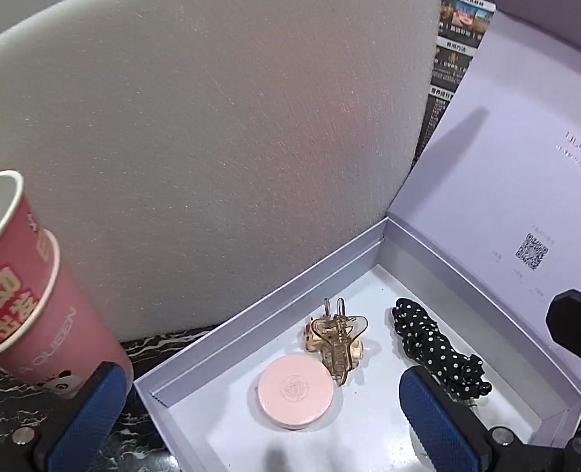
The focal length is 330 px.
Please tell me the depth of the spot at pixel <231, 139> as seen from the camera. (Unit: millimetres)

167

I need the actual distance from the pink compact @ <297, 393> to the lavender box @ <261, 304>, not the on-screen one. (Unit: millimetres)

63

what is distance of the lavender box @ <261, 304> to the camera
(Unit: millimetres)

208

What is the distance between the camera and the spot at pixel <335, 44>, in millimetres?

148

